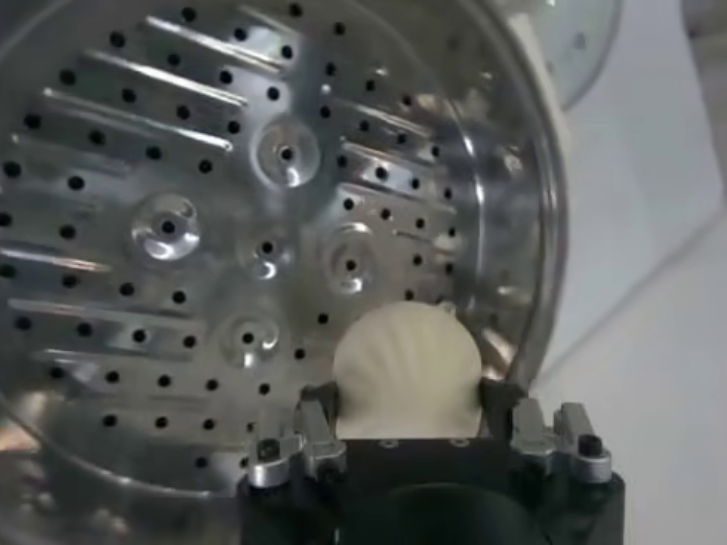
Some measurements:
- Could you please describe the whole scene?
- A black gripper with silver-grey brackets holds a pale, pleated item that looks like a steamed bun over a round, shiny metal steamer. The steamer's base is dotted with holes and has raised ridges. It rests on a white surface, with part of a clear, rounded object visible at the top right.
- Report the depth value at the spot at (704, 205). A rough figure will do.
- 0.62 m
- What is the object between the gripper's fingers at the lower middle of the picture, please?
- A pale, pleated bun, like a baozi.
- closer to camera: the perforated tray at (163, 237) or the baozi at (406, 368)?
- the baozi
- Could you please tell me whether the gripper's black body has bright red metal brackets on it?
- No, the brackets are silver-grey.
